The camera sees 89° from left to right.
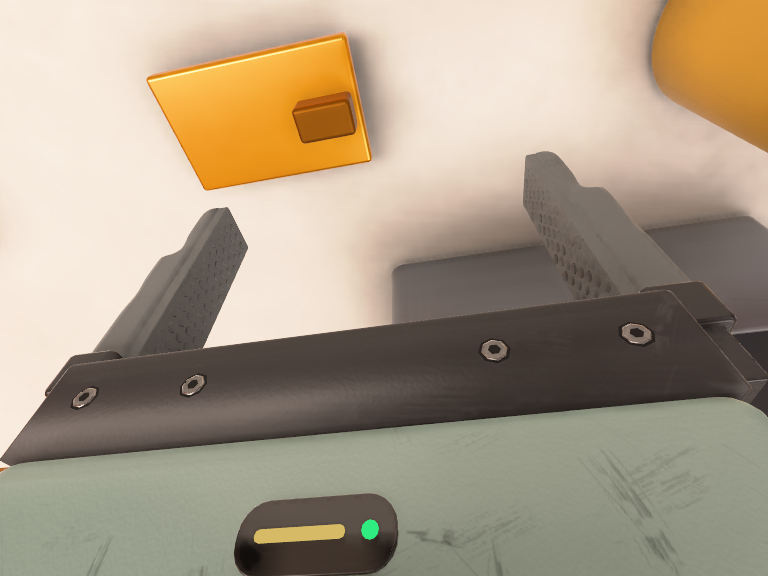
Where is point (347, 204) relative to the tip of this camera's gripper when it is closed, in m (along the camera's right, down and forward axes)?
(-0.018, -0.017, 0.078)

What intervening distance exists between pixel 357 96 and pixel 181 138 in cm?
8.6

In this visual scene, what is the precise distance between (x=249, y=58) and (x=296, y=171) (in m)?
0.051

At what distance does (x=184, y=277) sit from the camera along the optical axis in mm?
117

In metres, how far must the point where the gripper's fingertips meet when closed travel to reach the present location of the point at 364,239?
0.095

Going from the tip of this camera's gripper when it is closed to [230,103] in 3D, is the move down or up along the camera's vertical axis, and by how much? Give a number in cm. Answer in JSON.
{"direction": "up", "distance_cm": 5.1}

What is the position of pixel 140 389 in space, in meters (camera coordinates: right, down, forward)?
(-0.042, 0.018, 0.068)

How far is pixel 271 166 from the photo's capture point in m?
0.194

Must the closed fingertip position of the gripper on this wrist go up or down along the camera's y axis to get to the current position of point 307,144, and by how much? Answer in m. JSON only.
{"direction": "up", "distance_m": 0.037}

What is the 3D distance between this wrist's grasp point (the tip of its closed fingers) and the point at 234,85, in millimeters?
86

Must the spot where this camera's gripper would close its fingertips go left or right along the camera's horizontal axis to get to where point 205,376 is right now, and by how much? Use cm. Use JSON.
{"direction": "left", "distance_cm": 2.7}

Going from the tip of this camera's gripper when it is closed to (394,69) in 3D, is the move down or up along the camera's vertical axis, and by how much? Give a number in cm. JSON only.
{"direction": "up", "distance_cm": 7.0}

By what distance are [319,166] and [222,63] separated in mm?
58

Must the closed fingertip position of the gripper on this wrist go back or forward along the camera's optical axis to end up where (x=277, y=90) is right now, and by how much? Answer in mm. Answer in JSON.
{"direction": "forward", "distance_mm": 21}

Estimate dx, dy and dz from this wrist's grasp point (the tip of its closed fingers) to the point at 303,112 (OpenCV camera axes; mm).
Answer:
(-30, -41, 12)

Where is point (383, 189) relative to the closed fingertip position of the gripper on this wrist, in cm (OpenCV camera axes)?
(0.3, -2.4, 7.2)

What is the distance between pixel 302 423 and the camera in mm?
57

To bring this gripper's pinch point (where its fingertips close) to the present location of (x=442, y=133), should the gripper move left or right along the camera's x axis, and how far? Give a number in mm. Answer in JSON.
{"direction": "right", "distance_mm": 34}

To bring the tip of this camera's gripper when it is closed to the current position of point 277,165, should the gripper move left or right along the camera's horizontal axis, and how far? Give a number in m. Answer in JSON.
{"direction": "left", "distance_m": 0.050}

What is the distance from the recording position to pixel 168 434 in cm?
6.0
